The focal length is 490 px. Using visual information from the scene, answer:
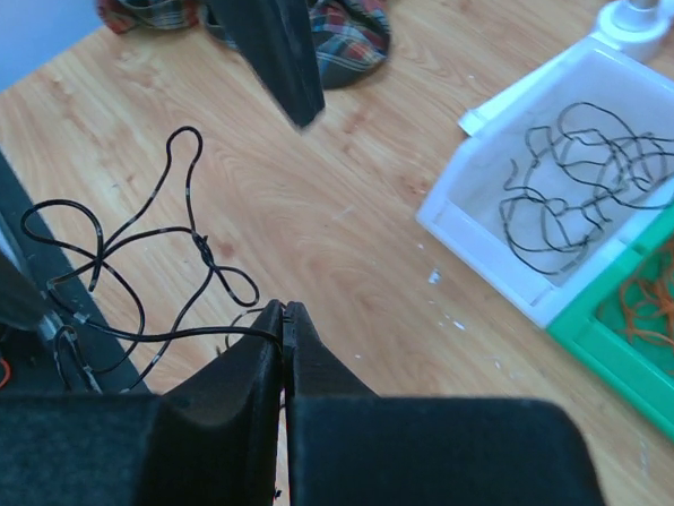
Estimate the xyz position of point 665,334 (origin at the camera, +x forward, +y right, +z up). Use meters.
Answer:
(0.342, 0.222, -0.055)

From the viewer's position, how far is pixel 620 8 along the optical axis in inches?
17.06

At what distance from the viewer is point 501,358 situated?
1.172ft

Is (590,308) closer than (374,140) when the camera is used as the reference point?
Yes

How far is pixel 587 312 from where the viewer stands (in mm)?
313

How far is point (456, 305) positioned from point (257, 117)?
0.847 feet

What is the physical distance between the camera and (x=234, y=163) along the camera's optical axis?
450 mm

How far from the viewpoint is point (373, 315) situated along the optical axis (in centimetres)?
37.9

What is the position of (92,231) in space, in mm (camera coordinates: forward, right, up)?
(434, -226, 20)

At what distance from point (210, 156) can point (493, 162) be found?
0.253 metres

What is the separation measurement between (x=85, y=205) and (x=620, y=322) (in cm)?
45.8

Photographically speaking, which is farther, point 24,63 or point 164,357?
point 24,63

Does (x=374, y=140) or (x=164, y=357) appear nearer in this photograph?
(x=164, y=357)

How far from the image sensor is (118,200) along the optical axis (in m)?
0.445

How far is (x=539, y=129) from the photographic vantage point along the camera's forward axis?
1.312 feet

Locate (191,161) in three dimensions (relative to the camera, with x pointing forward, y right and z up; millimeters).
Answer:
(455, -139, 87)

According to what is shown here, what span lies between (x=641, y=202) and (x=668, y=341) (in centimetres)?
9.5

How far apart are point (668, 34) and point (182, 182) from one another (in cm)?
47.1

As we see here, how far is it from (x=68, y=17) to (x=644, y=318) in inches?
25.97

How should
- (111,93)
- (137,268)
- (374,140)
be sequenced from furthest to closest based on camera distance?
(111,93)
(374,140)
(137,268)

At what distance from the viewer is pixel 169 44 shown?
525mm

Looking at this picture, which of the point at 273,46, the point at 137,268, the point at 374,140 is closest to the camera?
the point at 273,46

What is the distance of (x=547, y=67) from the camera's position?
17.18 inches
